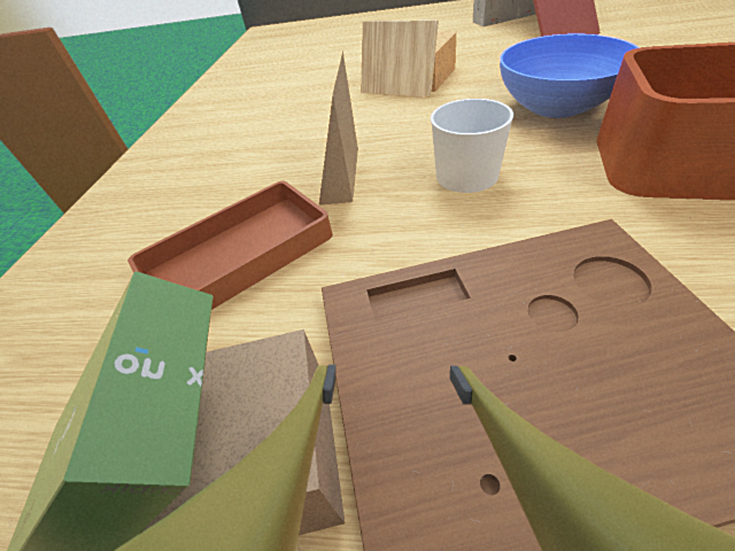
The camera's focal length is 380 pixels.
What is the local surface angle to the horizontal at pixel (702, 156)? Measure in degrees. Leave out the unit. 90
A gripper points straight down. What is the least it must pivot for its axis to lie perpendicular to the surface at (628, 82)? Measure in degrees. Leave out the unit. 89
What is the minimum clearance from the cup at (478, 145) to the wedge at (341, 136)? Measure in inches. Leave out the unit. 3
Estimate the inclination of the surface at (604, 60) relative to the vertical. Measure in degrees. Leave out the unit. 27
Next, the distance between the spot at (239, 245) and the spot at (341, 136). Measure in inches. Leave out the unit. 5
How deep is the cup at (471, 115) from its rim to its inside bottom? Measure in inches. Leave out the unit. 2
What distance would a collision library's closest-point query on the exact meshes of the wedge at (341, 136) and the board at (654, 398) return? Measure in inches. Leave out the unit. 4
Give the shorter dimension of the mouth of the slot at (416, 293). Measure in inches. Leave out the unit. 1
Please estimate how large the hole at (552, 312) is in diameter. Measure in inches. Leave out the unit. 1
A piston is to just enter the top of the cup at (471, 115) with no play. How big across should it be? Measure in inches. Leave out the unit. 2
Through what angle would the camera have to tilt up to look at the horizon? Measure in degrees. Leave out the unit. 46
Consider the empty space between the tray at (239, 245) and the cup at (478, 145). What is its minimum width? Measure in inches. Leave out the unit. 4
